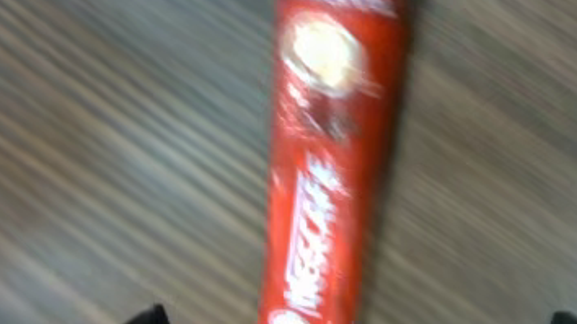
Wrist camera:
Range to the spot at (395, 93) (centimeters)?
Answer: 12.5 cm.
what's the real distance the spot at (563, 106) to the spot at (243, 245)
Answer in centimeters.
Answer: 9.9 cm.
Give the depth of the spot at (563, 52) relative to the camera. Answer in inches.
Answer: 4.2 in.
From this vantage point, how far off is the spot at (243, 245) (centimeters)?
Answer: 16.4 cm.
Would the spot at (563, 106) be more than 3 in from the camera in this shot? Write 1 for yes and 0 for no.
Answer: 1
